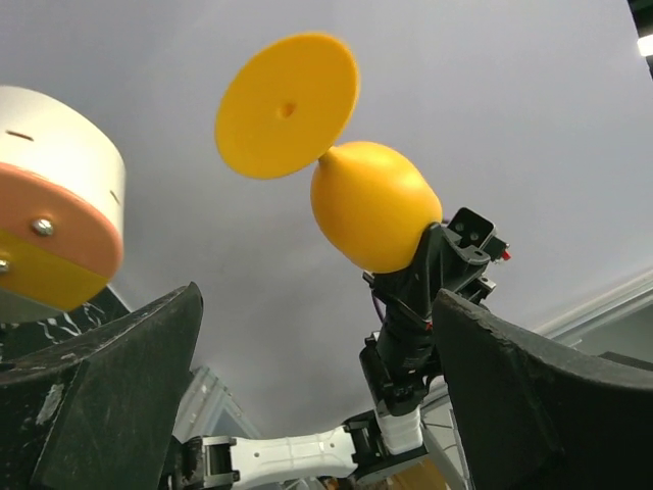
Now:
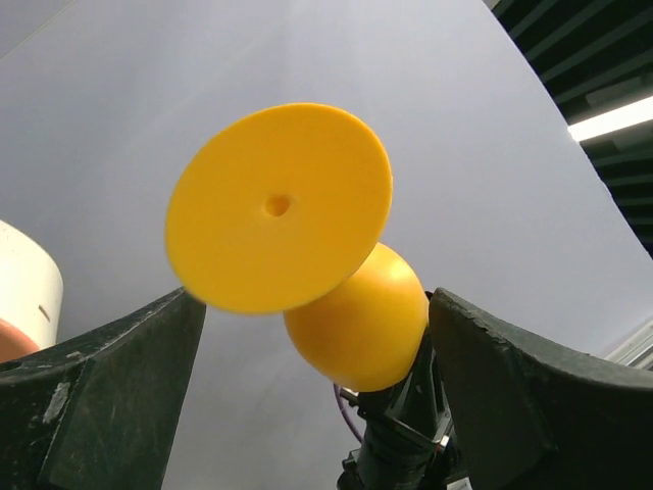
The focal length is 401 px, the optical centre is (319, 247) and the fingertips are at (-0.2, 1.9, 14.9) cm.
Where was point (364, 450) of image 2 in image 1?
[383, 329]
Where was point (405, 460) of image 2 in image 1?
[416, 340]
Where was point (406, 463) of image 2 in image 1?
[415, 342]
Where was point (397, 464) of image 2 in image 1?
[406, 342]
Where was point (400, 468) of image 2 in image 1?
[409, 345]
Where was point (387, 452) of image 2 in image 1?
[397, 330]
